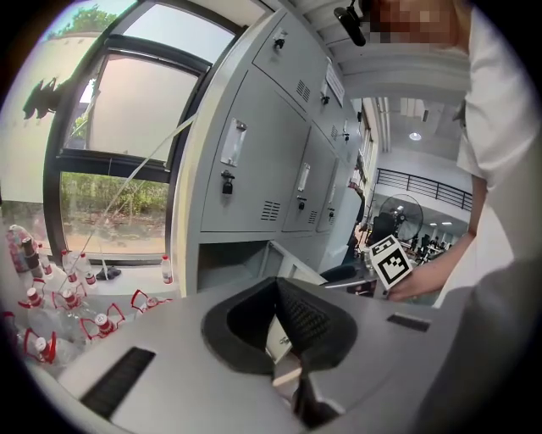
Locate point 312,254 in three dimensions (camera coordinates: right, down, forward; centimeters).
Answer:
(25.2, 24.3, 77.2)

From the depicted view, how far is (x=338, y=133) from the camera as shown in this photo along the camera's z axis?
1.897 feet

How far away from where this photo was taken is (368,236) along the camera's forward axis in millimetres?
2462

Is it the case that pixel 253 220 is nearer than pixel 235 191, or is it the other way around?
pixel 235 191

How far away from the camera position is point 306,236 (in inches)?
24.79

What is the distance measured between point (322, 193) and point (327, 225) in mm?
269

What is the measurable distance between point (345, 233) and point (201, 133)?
123.3 centimetres

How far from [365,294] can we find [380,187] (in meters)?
6.25

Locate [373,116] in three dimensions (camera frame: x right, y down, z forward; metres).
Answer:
(3.351, -3.357, 2.964)

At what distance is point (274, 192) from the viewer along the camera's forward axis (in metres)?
0.40

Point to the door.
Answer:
(296, 264)

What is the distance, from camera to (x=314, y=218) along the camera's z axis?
63.2cm

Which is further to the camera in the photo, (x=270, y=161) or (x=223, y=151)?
(x=270, y=161)

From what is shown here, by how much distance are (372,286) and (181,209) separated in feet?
1.72

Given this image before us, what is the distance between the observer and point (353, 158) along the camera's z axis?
839 millimetres

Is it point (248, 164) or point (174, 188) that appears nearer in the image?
point (248, 164)

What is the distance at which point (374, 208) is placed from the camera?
417.9 cm

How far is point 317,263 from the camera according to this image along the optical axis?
0.89 meters
